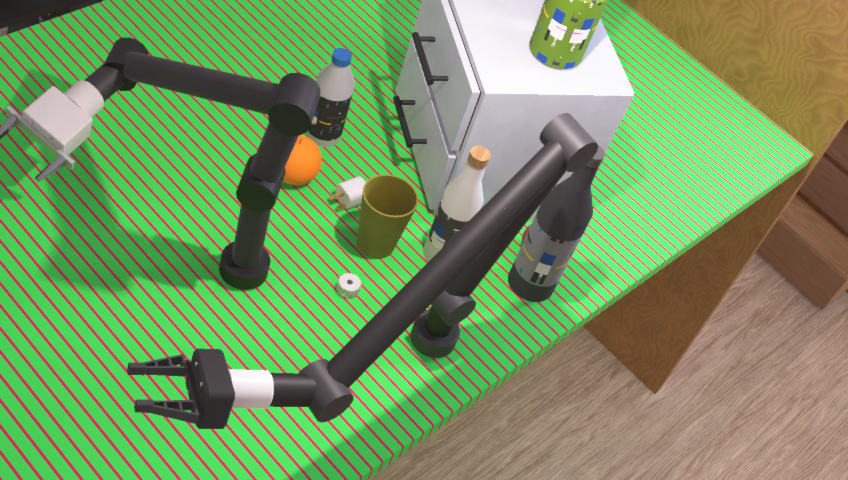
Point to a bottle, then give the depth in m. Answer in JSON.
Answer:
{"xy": [458, 202], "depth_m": 1.779}

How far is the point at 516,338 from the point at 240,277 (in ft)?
1.39

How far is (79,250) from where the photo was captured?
5.729ft

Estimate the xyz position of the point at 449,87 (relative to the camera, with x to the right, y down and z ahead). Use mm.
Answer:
(39, -232, 1842)

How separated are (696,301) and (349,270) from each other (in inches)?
43.05

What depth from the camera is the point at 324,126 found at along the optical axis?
195.9cm

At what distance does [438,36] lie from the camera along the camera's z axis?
188.5 centimetres

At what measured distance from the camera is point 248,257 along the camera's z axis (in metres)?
1.73

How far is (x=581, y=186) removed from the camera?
1.72 meters

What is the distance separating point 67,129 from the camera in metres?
1.70

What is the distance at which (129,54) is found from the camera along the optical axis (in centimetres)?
176.6

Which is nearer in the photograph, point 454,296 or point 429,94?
point 454,296

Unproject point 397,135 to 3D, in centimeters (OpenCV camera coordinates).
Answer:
(-4.5, -17.7, 205.3)

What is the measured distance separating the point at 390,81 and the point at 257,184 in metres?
0.59

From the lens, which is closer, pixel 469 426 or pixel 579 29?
pixel 579 29

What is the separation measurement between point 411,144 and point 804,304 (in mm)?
1666

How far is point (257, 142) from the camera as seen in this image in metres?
1.97

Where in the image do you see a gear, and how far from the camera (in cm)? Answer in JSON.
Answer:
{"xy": [348, 285], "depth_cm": 179.7}

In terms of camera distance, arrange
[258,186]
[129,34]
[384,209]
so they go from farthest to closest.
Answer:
[129,34] > [384,209] > [258,186]
